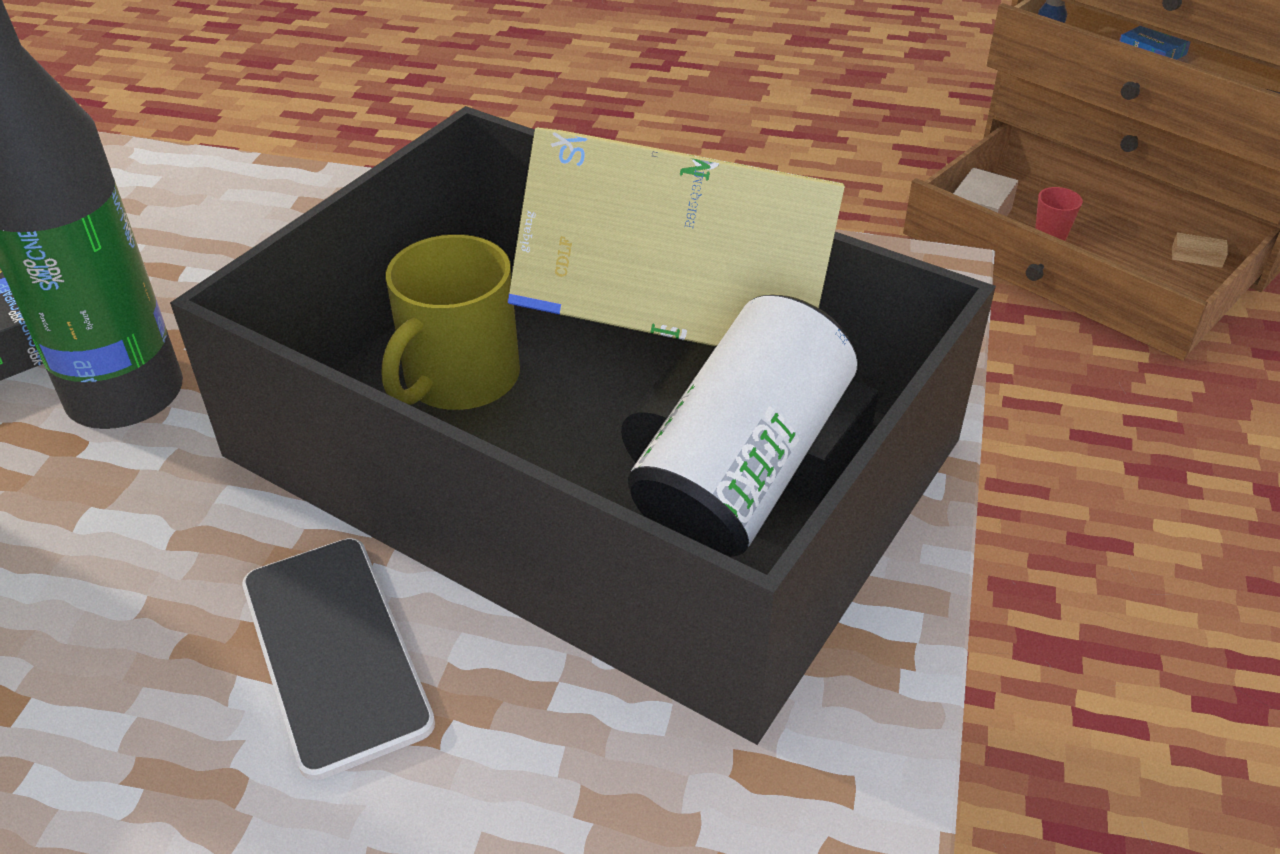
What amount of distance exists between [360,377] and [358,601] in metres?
0.195

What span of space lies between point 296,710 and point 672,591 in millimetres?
205

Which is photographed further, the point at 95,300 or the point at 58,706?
the point at 95,300

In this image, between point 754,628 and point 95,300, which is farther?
point 95,300

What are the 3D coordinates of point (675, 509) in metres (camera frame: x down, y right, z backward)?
(0.039, 0.017, -0.574)

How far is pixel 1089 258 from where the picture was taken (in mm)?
1876

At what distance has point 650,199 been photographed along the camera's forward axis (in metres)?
0.649

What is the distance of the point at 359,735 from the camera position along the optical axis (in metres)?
0.606

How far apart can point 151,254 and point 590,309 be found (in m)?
0.428

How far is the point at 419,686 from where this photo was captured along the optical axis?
627 mm

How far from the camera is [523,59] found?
2.605 metres

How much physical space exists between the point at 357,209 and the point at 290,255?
0.059 m

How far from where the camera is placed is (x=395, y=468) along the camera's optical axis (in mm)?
648

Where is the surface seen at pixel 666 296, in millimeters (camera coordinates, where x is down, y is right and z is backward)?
(-70, 14, -659)

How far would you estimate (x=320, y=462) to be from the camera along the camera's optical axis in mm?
693

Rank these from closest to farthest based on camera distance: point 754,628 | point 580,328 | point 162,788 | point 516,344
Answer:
point 754,628 < point 162,788 < point 516,344 < point 580,328

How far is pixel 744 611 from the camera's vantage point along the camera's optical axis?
0.548 m
